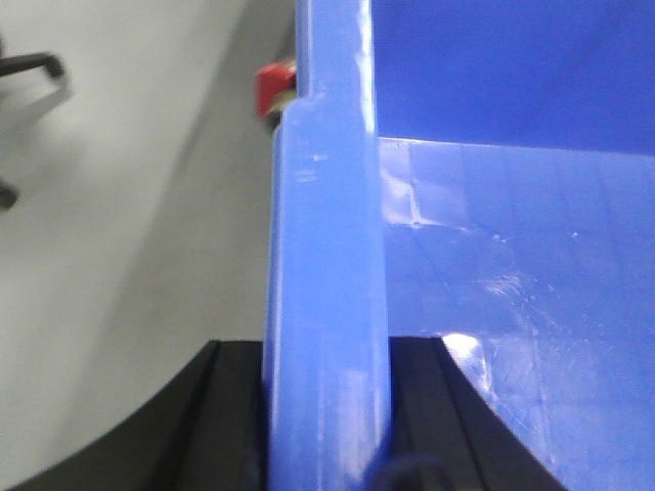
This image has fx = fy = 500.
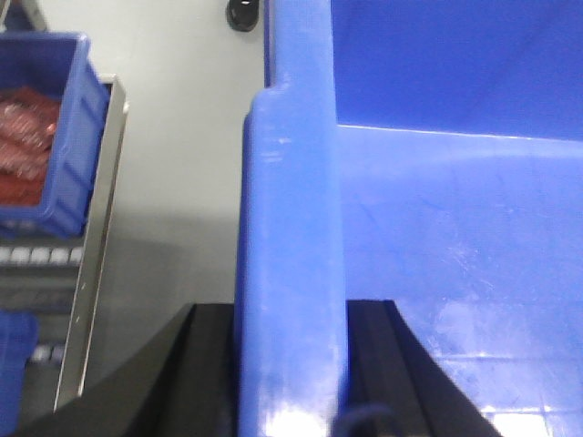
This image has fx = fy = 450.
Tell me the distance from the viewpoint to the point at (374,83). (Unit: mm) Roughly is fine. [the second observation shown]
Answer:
271
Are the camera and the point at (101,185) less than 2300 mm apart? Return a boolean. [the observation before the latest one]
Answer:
true
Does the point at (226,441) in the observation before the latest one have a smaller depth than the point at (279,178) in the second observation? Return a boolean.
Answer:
true
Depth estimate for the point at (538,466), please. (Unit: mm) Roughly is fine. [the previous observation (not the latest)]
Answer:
72
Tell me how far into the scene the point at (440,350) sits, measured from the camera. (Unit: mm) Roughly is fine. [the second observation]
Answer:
272
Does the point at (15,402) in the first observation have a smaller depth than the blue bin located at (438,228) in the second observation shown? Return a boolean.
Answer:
false
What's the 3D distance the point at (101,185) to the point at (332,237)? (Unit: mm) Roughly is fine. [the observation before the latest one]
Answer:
1208
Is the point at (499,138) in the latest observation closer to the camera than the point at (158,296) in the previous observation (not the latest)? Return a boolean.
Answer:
true
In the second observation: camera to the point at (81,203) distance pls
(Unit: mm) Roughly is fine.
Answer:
906
